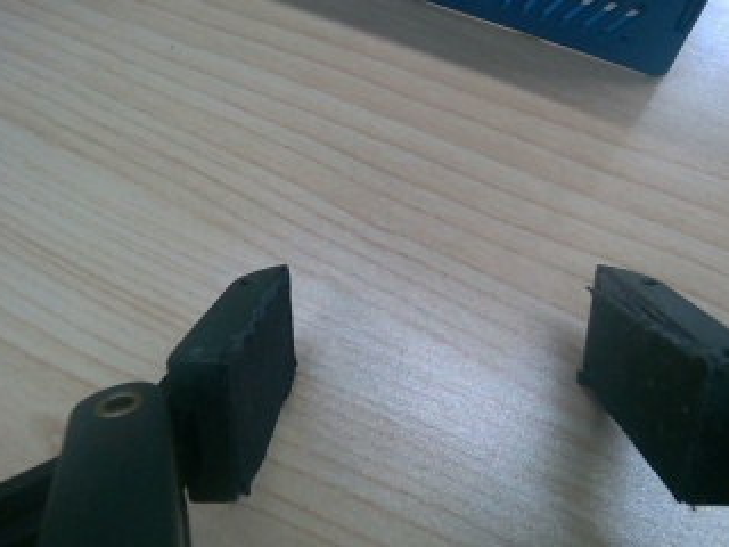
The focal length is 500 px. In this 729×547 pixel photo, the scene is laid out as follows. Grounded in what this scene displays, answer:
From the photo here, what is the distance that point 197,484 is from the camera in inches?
2.73

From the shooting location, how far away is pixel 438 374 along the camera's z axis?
0.349ft

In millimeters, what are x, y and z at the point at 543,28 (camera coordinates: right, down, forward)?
(58, -79, 156)

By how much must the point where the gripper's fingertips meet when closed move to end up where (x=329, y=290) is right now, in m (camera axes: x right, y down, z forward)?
(-0.025, -0.002, 0.007)

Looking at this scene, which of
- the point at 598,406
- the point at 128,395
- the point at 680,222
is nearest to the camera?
the point at 128,395

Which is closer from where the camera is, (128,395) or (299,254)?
(128,395)

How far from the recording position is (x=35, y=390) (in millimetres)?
111

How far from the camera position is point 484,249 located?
12.1cm

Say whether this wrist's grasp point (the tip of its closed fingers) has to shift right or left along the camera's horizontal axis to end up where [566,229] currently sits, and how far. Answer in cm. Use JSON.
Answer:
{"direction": "right", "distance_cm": 3.5}

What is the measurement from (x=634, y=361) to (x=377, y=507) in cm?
5.4

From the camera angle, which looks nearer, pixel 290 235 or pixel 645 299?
pixel 645 299

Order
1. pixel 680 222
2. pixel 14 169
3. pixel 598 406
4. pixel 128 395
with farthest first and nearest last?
pixel 14 169, pixel 680 222, pixel 598 406, pixel 128 395

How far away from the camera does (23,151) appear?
0.15 m

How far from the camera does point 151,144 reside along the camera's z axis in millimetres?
146

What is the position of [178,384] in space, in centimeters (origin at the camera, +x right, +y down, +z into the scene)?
(-2.4, 1.4, 6.6)

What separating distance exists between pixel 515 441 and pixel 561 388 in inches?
0.61

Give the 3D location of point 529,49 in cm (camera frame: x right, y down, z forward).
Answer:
(5.4, -7.3, 15.7)

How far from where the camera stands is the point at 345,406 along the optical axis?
4.11 inches

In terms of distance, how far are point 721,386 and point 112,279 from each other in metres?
0.12

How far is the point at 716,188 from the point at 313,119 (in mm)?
113

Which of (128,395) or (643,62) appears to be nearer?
(128,395)

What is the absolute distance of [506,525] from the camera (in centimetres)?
9.1

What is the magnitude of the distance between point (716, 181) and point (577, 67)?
55mm

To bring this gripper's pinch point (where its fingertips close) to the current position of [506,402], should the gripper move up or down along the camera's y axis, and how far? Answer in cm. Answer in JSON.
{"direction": "down", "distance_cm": 2.1}

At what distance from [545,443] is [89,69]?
173 mm

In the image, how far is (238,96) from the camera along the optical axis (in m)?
0.15

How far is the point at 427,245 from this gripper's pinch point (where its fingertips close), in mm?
18
